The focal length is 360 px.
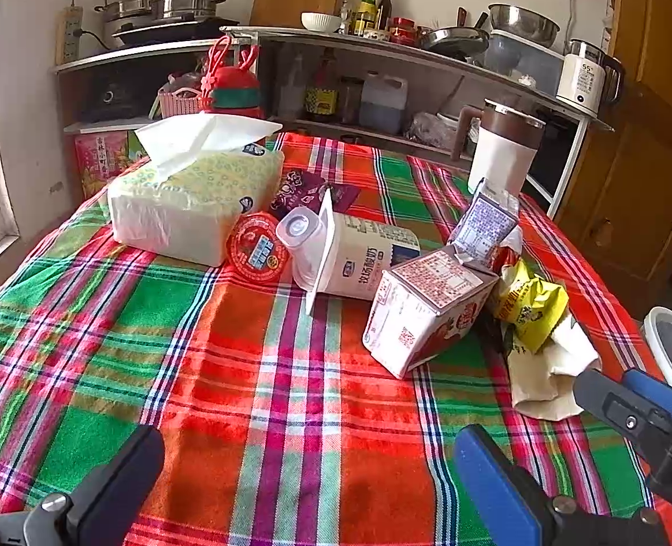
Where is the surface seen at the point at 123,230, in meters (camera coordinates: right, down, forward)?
(-0.157, -0.037, 0.232)

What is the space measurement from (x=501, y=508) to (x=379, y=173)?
424 millimetres

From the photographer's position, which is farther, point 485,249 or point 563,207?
point 563,207

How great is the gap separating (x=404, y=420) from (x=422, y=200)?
0.292 m

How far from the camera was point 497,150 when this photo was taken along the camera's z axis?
408 mm

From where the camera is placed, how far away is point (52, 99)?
83.4 cm

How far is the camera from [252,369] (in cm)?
17.3

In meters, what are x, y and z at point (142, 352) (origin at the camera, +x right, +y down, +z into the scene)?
(-0.104, 0.040, 0.167)

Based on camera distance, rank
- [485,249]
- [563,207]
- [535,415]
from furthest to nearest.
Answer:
1. [563,207]
2. [485,249]
3. [535,415]

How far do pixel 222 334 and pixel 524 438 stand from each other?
0.179 meters

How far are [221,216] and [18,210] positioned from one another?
3.843 ft

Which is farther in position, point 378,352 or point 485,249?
point 485,249

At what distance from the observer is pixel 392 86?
1.128 metres

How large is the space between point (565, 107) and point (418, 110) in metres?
0.585

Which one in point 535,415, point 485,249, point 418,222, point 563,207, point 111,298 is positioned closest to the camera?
point 535,415

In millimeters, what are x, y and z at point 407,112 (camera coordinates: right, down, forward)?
(278, -622, 1259)

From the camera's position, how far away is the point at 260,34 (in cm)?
81.5

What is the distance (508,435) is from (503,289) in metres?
0.084

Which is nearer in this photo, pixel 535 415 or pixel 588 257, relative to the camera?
pixel 535 415

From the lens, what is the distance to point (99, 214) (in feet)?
0.885

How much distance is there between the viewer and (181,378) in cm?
15.8

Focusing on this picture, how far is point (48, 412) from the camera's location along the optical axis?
12.2 centimetres

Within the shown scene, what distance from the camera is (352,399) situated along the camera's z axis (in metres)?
0.168
